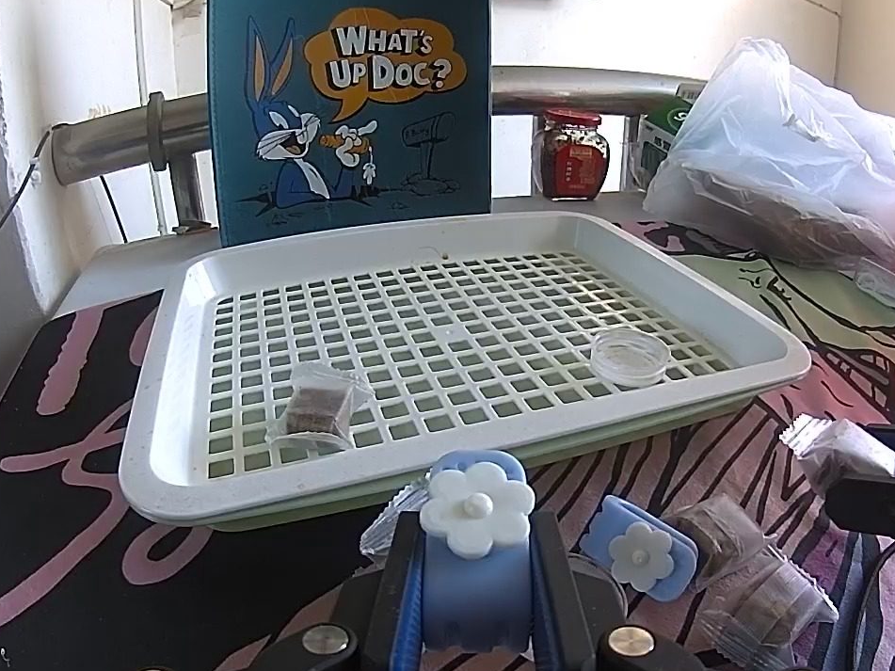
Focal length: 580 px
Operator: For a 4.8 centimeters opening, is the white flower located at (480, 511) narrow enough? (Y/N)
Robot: Y.
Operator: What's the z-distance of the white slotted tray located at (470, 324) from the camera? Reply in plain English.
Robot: It's 33.2 centimeters away.
